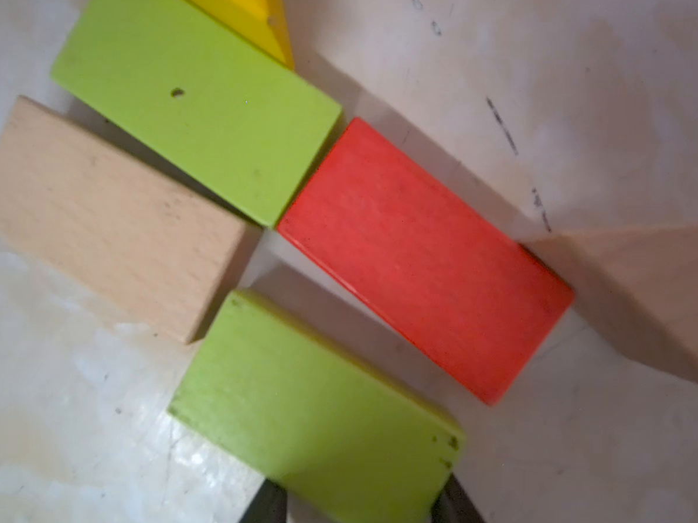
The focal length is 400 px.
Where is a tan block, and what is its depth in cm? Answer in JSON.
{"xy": [112, 214], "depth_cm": 9.0}
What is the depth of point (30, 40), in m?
0.104
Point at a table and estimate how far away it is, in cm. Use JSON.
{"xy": [637, 82], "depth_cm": 9.8}
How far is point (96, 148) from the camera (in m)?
0.090
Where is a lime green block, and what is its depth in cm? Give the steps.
Position in the image: (317, 421)
Opposite edges: (200, 347), (436, 495)
Span in the image = √((436 − 200)² + (495 − 347)²) = 279 px
True span ≈ 6.0 cm
Depth = focal length × true span / span in the image = 400 × 6.0 / 279 = 8.6 cm
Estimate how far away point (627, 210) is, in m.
0.099
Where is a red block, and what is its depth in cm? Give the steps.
Position in the image: (423, 257)
Opposite edges: (313, 174), (536, 351)
Span in the image = √((536 − 313)² + (351 − 174)²) = 285 px
True span ≈ 6.1 cm
Depth = focal length × true span / span in the image = 400 × 6.1 / 285 = 8.6 cm
